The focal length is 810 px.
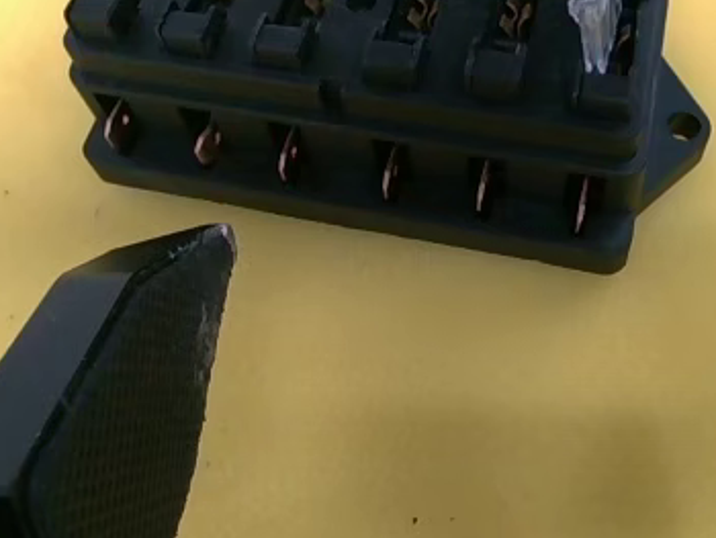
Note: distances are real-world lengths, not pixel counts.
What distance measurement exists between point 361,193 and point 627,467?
0.211 ft

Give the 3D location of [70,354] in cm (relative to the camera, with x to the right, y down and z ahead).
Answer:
(-2.4, 0.7, 7.0)

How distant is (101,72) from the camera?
143 millimetres

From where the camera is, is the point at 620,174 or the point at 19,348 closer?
the point at 19,348

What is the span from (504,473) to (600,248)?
0.132 ft

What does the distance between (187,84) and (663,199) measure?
0.089 metres

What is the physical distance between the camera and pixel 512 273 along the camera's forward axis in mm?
145

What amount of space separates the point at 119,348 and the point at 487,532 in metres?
0.076

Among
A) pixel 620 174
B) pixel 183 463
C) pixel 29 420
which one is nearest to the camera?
pixel 29 420

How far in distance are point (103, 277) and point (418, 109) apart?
64 millimetres

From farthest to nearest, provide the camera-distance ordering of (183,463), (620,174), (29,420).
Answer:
(620,174) → (183,463) → (29,420)

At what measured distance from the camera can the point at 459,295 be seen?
5.70 inches

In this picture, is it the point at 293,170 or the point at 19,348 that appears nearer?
the point at 19,348

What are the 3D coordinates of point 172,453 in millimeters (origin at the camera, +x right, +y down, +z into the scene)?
(-19, 19, 86)

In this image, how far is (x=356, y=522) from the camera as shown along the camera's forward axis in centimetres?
13.0

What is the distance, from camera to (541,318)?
141 millimetres

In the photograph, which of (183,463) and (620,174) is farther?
(620,174)

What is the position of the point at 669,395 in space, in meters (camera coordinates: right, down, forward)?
(0.052, 0.021, 0.132)

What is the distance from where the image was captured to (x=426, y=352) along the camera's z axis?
0.462ft

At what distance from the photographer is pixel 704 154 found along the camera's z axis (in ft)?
0.490

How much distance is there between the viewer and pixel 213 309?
0.333ft

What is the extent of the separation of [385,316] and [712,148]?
0.234ft

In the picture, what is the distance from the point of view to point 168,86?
141 mm
